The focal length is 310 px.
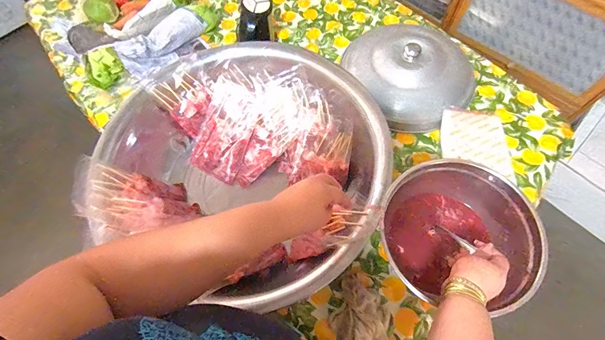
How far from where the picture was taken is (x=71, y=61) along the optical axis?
0.93 m

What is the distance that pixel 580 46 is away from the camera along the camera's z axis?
97.8 centimetres

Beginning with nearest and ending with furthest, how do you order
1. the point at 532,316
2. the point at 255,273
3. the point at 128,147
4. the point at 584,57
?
the point at 255,273 → the point at 128,147 → the point at 584,57 → the point at 532,316

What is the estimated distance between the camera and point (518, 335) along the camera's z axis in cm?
129.0

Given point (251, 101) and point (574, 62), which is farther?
point (574, 62)

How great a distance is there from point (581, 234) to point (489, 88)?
973 millimetres

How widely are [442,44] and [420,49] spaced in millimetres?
59

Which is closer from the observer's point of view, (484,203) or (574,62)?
(484,203)

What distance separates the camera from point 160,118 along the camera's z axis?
761 mm

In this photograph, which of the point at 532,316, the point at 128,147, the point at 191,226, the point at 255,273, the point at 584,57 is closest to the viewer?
the point at 191,226

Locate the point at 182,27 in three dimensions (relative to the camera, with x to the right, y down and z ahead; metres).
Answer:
(-0.344, -0.408, 0.888)

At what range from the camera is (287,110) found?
0.74 metres

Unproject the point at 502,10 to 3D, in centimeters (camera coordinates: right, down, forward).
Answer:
(68.8, -54.9, 107.2)

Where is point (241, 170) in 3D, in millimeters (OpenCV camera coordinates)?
(-147, 1, 751)

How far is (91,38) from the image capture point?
0.90m

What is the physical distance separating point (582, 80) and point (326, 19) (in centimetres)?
86.5

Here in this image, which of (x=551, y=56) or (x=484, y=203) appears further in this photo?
(x=551, y=56)

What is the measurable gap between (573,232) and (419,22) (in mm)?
1144

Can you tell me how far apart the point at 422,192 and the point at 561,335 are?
1101mm

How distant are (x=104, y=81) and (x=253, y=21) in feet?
1.49

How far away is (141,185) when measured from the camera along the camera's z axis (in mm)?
645

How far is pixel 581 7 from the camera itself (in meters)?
0.92

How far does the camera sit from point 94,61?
854 millimetres
